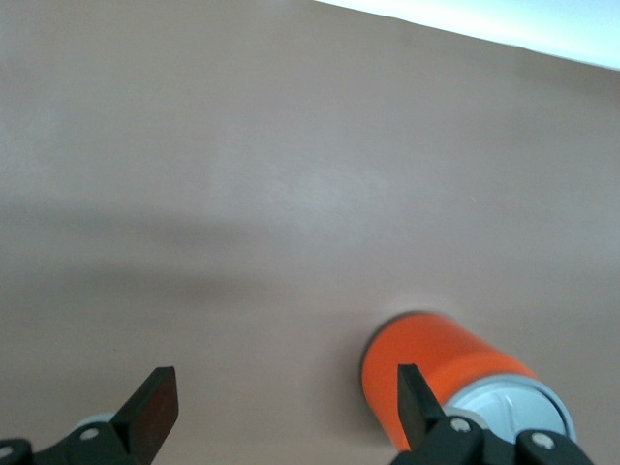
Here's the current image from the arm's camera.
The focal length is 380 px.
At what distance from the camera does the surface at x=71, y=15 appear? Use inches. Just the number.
18.8

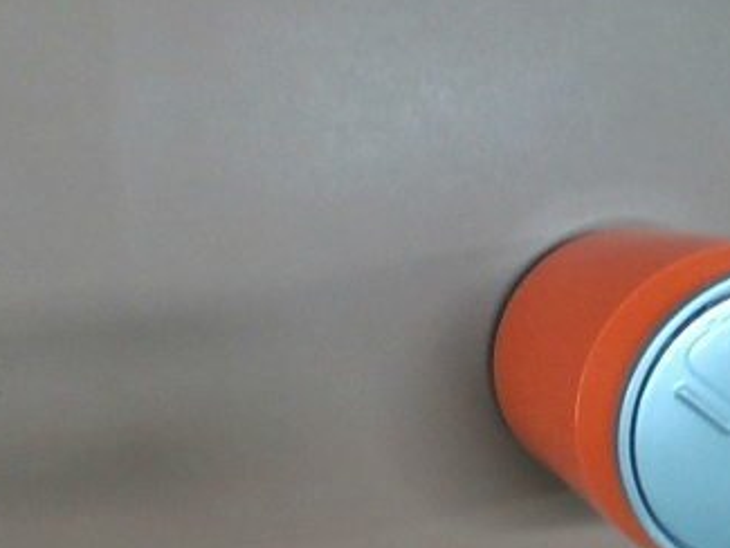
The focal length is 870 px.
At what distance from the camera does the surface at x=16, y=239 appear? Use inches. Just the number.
23.1

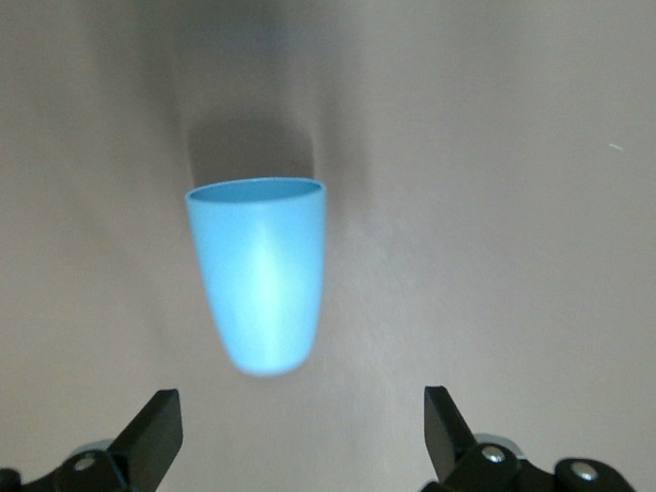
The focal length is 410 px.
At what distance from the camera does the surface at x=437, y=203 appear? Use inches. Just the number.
10.9

